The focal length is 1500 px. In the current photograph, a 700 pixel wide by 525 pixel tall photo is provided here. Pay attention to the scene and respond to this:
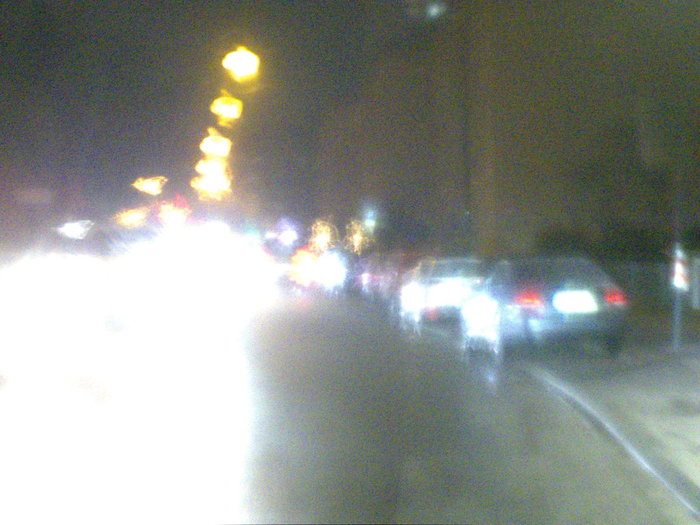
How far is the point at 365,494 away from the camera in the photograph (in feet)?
30.4

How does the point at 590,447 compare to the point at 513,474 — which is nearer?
the point at 513,474

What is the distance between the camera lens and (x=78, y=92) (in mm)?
50467

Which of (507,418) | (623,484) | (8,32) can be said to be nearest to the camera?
(623,484)

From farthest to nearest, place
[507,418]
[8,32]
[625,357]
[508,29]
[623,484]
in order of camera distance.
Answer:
[508,29], [8,32], [625,357], [507,418], [623,484]

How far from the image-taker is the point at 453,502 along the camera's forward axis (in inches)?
359

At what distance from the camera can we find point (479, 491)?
9.60 meters

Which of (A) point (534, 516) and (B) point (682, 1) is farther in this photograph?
(B) point (682, 1)

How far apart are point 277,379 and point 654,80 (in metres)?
53.1

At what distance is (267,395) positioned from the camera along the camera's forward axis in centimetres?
1664

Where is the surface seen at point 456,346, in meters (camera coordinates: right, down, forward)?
(2.30, 1.79, 32.39)

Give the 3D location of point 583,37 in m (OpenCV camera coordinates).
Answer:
(10.63, -10.14, 68.15)

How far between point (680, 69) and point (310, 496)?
203 feet

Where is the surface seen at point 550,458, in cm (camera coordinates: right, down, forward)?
(150, 145, 1120)

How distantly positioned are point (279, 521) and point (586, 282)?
44.5 feet

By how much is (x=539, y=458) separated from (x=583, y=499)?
74.2 inches

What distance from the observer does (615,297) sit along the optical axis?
21.4m

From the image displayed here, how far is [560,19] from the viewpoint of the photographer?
68021 millimetres

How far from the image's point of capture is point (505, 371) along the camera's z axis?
69.6 feet

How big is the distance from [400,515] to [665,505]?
167 cm

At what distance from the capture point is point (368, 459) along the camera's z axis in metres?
11.1

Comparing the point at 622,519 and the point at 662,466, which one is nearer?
the point at 622,519

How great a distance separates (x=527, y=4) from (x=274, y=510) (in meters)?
61.5
